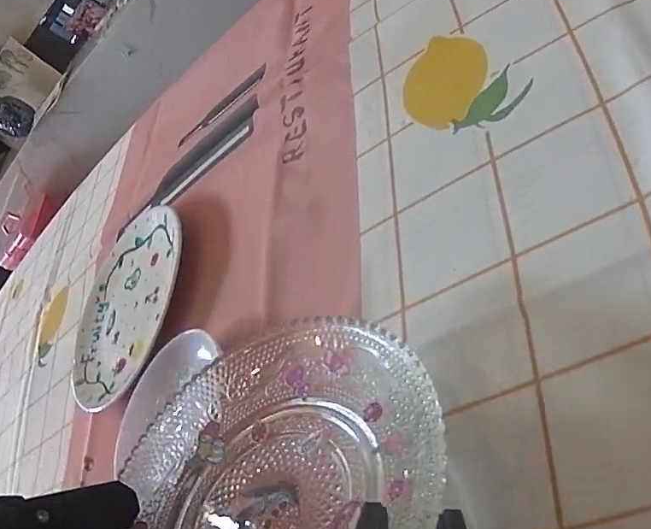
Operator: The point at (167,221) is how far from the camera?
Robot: Depth: 424 millimeters.
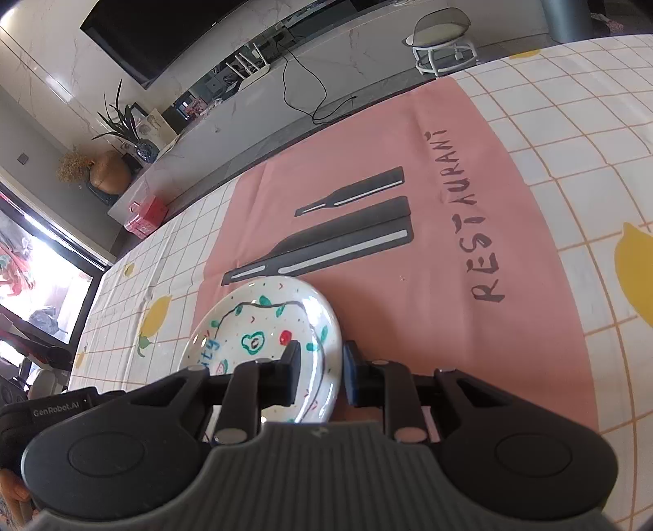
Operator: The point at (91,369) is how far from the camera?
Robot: Depth: 394 millimeters.
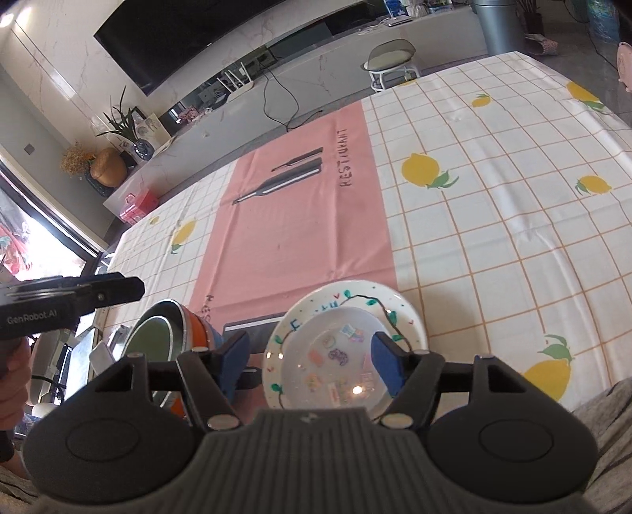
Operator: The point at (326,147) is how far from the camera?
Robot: Depth: 467 millimeters.
